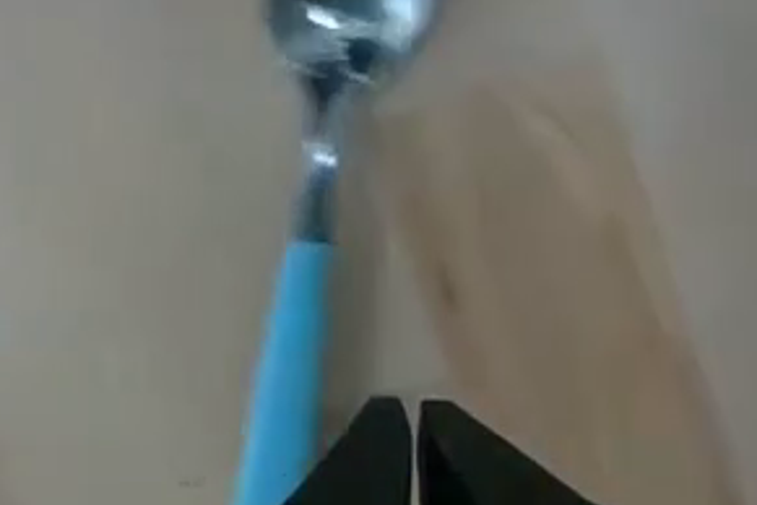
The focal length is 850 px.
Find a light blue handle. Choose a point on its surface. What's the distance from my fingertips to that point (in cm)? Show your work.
Where the fingertips would meet: pixel (413, 433), depth ≈ 11.0 cm
Light blue handle: pixel (279, 451), depth ≈ 15.5 cm
Forward = object depth - fingertip depth = 15.5 - 11.0 = 4.5 cm
Right of the fingertips ≈ -2.0 cm
Down from the fingertips ≈ 1.1 cm
Total distance = sqrt(forward^2 + right^2 + down^2) = sqrt(4.5^2 + (-2.0)^2 + 1.1^2) = 5.0 cm
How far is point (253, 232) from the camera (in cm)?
15.9
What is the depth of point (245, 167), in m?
0.157
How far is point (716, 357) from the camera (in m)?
0.152
